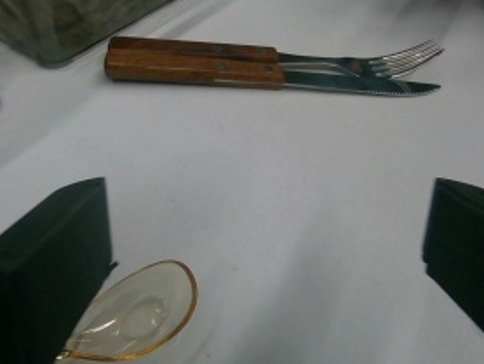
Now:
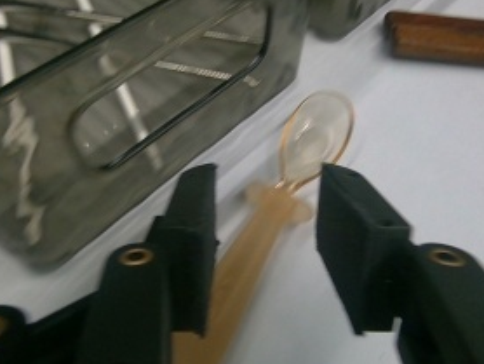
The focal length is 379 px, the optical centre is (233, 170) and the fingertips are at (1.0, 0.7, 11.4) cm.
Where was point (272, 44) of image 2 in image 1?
out of view
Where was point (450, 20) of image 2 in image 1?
[169, 42]
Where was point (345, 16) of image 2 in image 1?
[58, 43]
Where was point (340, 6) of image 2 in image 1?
[47, 32]
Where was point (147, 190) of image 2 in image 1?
out of view
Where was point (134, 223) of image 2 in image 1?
out of view
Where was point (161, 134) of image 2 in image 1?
out of view
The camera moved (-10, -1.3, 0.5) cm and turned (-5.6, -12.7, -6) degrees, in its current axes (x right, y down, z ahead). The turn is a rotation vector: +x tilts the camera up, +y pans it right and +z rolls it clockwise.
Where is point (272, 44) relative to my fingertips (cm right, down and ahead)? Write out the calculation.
In image 1: out of view, so can't triangulate
Depth by eye ≈ 15.6 cm
Right of the camera = (x - centre x) · depth / focal length = (272 - 233) · 15.6 / 379 = 1.6 cm
Down from the camera = (y - centre y) · depth / focal length = (44 - 170) · 15.6 / 379 = -5.2 cm
Offset = (right, down, depth) - fingertips = (1.6, -5.2, 15.6) - (1.0, 0.7, 11.4) = (0.6, -5.9, 4.2) cm
Between the fingers? no
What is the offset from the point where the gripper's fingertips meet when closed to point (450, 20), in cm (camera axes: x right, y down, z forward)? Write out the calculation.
In image 1: (169, 42)
Lens distortion: small
With the camera's turn undone = (169, 42) rotated by (5.6, 12.7, 6) degrees = (269, -1)
Disparity in x = 269 - 450 = -181 px
Pixels from centre = 269 - 233 = 36 px
Depth = (focal length · move right - pixels from centre · move ahead) / disparity = (379 · (-10) - 36 · 0.5) / (-181) = (-3790 - 18) / (-181) = -3808 / (-181) = 21.0 cm
Right of the camera = (x - centre x) · depth / focal length = (450 - 233) · 21.0 / 379 = 12.0 cm
Down from the camera = (y - centre y) · depth / focal length = (20 - 170) · 21.0 / 379 = -8.3 cm
Offset = (right, down, depth) - fingertips = (12.0, -8.3, 21.0) - (1.0, 0.7, 11.4) = (11.0, -9.0, 9.6) cm
Between the fingers? no
